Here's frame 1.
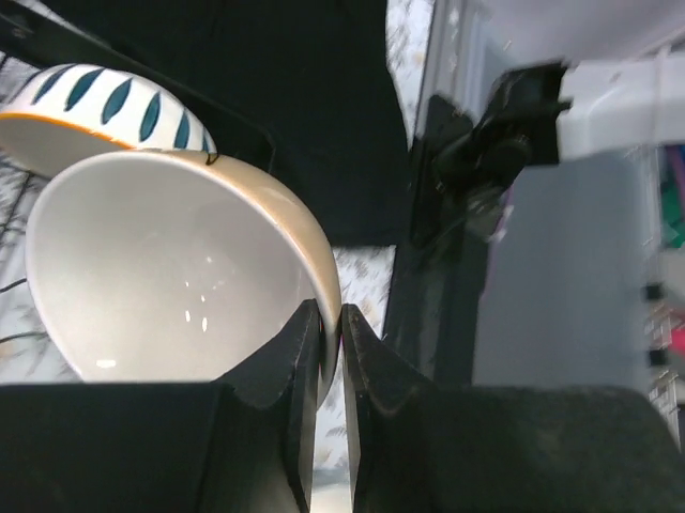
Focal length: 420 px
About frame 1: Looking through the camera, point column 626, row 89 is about 31.1 centimeters away.
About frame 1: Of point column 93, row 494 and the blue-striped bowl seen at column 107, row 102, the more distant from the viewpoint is the blue-striped bowl seen at column 107, row 102.
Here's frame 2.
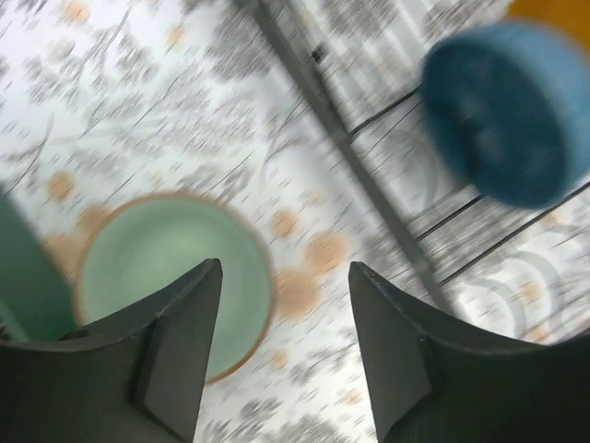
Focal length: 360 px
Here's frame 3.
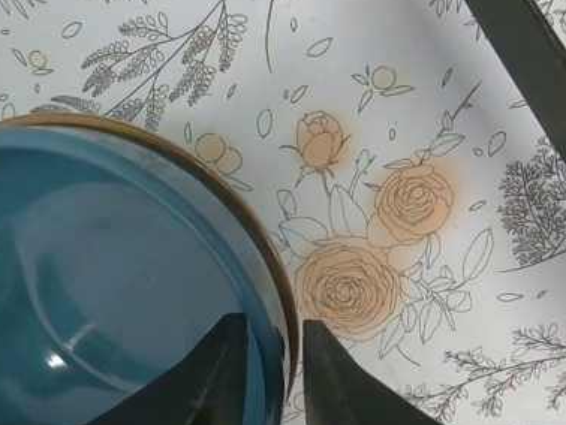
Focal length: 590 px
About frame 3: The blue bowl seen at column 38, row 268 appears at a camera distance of 15.9 centimeters.
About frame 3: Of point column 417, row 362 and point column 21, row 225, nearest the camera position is point column 21, row 225.
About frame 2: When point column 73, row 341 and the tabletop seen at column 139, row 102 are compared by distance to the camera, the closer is point column 73, row 341.
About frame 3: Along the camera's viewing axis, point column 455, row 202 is 20.5 centimeters out.
